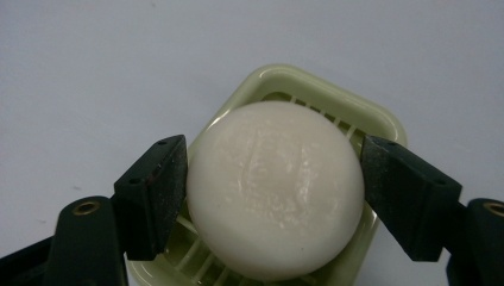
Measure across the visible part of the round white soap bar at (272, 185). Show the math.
Actual size: about 5.5 cm
Opposite edges: (235, 110), (314, 269)
Apparent size = sqrt((314 - 235)^2 + (269 - 110)^2) = 178 px
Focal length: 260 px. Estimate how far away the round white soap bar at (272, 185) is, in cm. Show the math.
Depth = focal length * actual size / apparent size = 260 * 5.5 / 178 = 8.0 cm
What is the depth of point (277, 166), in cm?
7.7
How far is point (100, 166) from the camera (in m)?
0.151
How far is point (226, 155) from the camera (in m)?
0.081
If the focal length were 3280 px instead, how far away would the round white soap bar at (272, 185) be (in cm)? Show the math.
Depth = focal length * actual size / apparent size = 3280 * 5.5 / 178 = 101.3 cm
